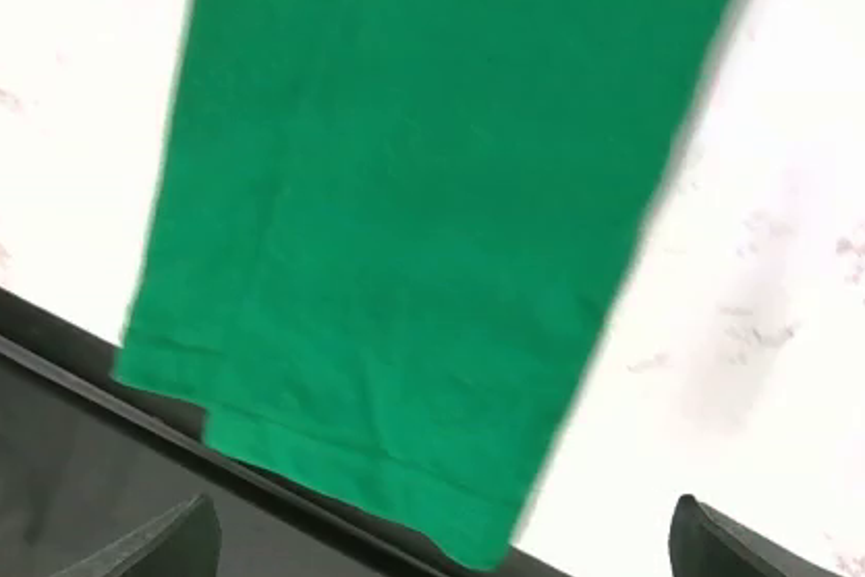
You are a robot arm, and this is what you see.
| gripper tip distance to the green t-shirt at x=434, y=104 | 155 mm |
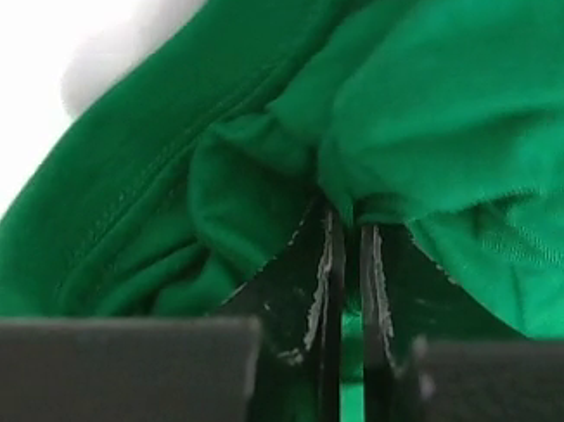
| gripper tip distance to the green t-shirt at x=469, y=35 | 46 mm |
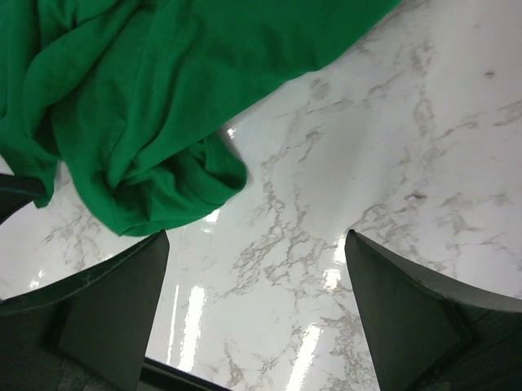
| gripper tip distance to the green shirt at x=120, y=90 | 137 mm |
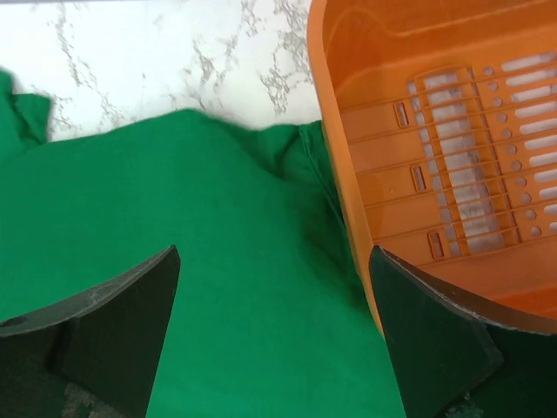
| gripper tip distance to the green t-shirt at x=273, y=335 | 196 mm |
